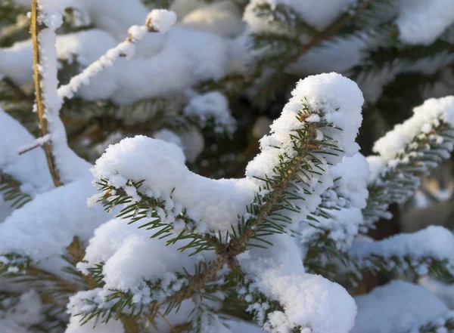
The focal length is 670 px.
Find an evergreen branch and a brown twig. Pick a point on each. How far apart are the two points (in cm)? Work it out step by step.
Evergreen branch: pixel (237, 235), depth ≈ 40.8 cm
Brown twig: pixel (245, 236), depth ≈ 40.0 cm
Gap in the image plane ≈ 0.4 cm
Depth gap = 40.8 − 40.0 = 0.8 cm
Total distance = √(gap in the image plane² + depth gap²) = √(0.4² + 0.8²) = 0.9 cm
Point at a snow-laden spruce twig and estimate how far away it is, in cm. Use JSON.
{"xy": [120, 50], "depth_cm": 46.9}
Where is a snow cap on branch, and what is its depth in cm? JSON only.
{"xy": [161, 20], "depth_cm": 45.1}
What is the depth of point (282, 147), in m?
0.37
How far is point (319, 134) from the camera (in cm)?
35.7
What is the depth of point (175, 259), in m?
0.43
